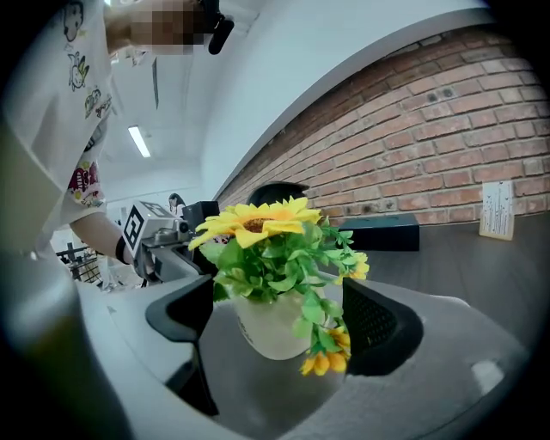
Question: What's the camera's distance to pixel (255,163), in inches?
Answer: 45.1 inches

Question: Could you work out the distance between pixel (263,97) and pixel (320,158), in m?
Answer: 0.552 meters

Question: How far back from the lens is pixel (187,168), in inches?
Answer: 123.8 inches

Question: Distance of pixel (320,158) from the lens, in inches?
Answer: 24.7 inches

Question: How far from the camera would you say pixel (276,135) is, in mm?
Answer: 848 millimeters

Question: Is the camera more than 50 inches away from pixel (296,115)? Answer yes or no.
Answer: No

